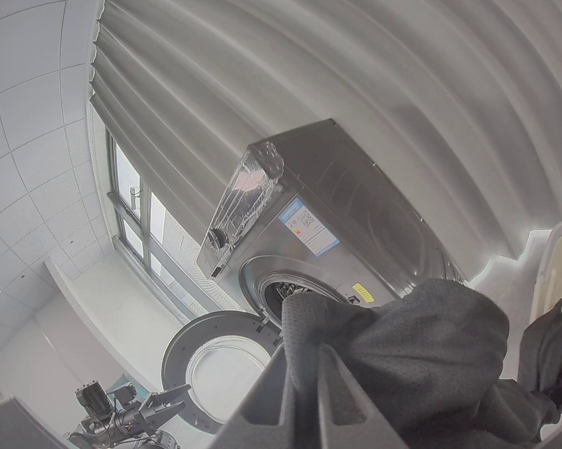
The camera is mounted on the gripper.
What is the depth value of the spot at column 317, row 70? Approximately 608 millimetres
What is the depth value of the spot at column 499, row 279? Approximately 512 millimetres
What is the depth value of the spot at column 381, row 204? Approximately 500 millimetres
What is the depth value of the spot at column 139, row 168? Approximately 1432 millimetres
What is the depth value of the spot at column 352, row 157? Approximately 557 millimetres
